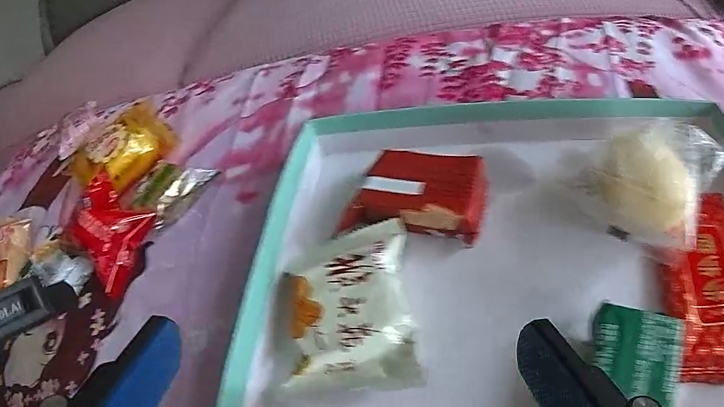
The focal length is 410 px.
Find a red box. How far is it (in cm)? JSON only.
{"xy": [418, 197], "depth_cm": 20.4}
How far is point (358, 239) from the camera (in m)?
0.208
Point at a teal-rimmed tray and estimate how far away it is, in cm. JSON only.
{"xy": [267, 263], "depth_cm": 20.7}
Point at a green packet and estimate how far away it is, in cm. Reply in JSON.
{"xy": [634, 356], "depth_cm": 12.1}
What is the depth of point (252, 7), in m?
0.519
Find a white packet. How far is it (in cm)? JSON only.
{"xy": [352, 317], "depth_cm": 17.8}
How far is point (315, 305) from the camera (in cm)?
18.5
